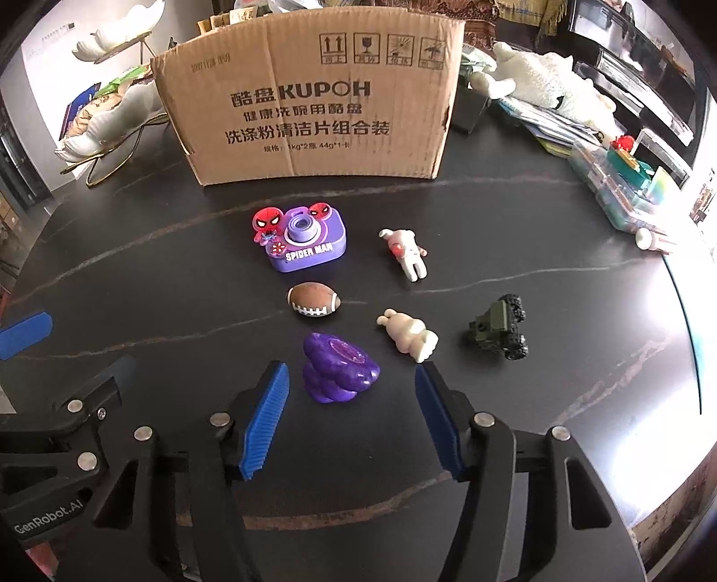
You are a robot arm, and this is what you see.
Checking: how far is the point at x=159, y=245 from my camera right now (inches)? Looks like 8.1 in.
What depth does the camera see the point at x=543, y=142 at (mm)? 276 mm from the camera.
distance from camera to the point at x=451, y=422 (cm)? It's roughly 7.5 cm from the lens.
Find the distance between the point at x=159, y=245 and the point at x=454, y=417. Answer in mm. Roughly 259 mm in a straight line.
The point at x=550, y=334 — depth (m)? That's 0.155 m.
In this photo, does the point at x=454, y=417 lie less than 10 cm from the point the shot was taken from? yes
